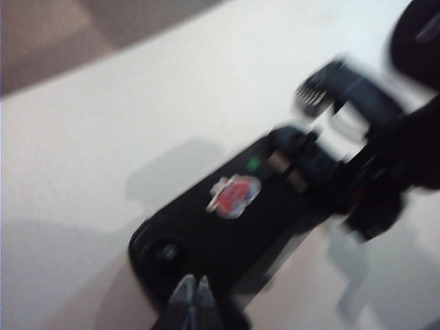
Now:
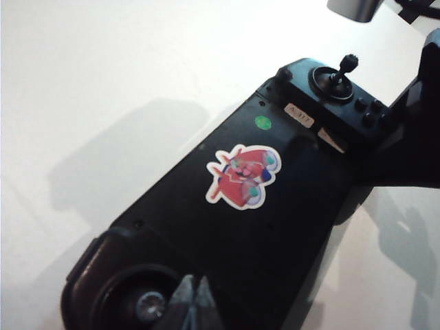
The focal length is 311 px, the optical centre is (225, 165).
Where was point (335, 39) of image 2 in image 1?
hidden
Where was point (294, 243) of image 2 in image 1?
[254, 239]
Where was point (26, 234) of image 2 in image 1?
[114, 212]
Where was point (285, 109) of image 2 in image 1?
[271, 155]
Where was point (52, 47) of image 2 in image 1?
[135, 102]
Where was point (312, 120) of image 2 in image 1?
[288, 164]
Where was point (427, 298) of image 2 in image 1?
[355, 292]
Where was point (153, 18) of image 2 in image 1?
[199, 78]
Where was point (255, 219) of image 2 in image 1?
[233, 224]
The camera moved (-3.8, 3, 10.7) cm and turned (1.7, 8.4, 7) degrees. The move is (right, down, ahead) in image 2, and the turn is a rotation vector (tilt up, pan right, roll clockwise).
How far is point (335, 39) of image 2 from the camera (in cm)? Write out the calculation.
Match in image 1: hidden, so can't triangulate
Depth by eye ≈ 31.5 cm
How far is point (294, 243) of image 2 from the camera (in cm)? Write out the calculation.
Match in image 1: (254, 239)
Lens distortion: small
With the camera's turn undone = (254, 239) rotated by (-1.7, -8.4, -7) degrees = (218, 247)
Shift in x = 218 − 294 = -76 px
Pixels from centre = 218 − 225 = -7 px
Depth = (focal length × move right − pixels from centre × move ahead) ÷ shift = (311 × (-3.8) − (-7) × 10.7) ÷ (-76) = (-1181.8 − (-74.9)) ÷ (-76) = -1106.9 ÷ (-76) = 14.6 cm
